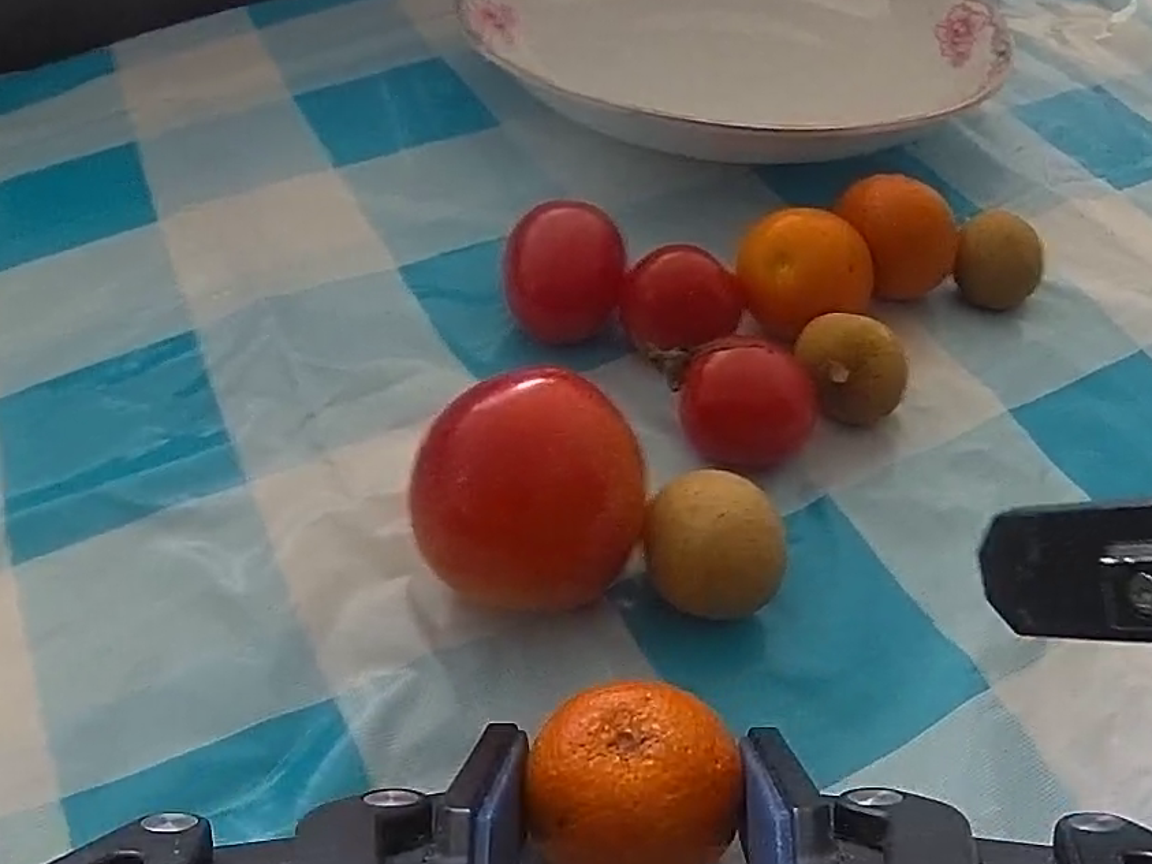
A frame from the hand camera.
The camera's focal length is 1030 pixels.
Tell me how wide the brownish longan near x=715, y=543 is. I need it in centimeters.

roughly 2.6 centimeters

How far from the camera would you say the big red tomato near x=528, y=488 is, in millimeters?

roughly 168 millimeters

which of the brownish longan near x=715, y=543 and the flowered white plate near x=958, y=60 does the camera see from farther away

the flowered white plate

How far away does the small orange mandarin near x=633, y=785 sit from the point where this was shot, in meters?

roughly 0.131 meters

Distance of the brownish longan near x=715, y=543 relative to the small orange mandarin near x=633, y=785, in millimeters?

roughly 59 millimeters

